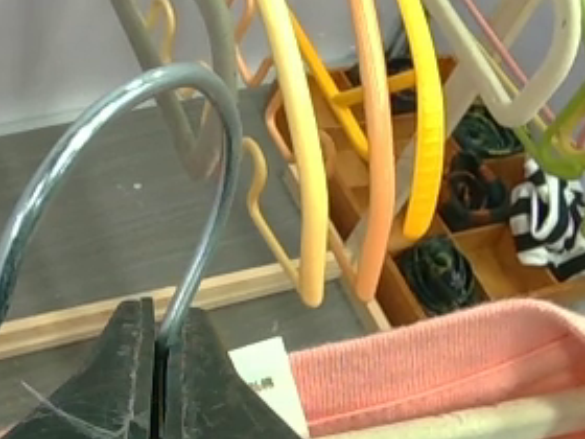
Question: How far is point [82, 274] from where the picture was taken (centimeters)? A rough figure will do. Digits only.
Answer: 78

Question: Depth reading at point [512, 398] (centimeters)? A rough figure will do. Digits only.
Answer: 16

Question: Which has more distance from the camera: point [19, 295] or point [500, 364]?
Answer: point [19, 295]

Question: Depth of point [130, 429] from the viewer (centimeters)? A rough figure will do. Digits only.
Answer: 9

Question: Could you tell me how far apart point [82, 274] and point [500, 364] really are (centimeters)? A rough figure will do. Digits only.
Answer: 67

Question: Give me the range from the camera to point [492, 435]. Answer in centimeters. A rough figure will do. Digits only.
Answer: 16

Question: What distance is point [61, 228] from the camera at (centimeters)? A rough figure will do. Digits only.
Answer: 80

